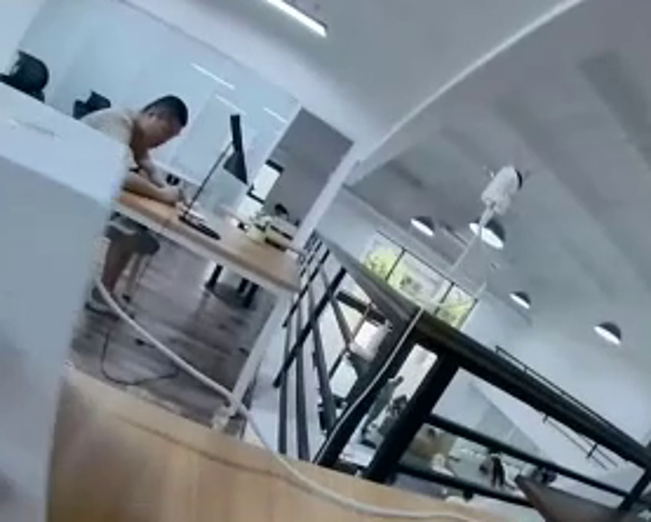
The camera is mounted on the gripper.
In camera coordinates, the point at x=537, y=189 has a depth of 194.9 in.
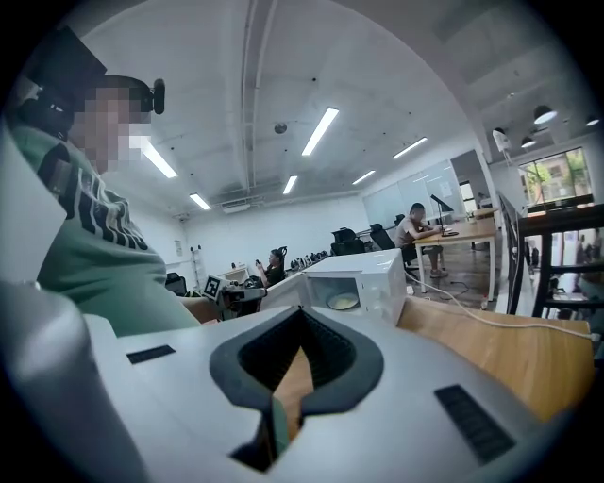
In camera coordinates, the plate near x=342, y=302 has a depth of 26.6 in.
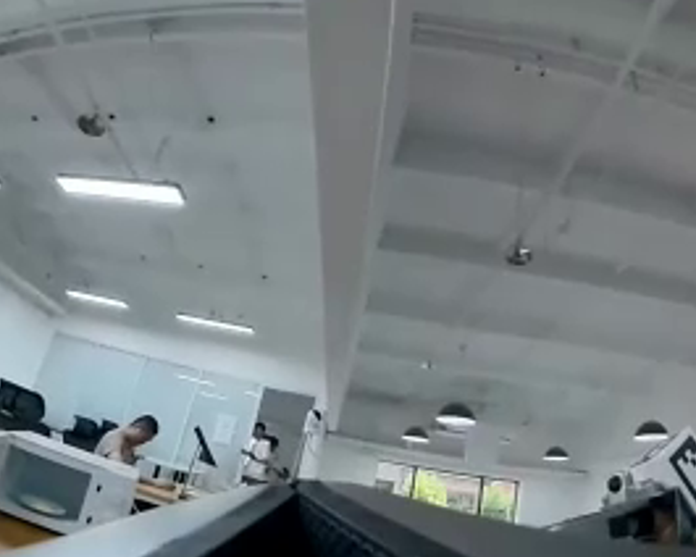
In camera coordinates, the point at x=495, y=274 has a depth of 177.8 in.
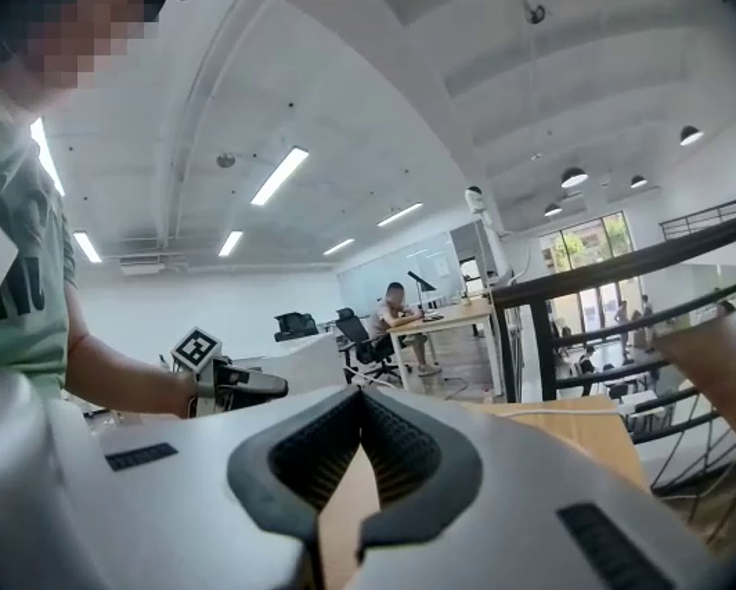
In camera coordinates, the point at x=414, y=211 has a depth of 213.3 in.
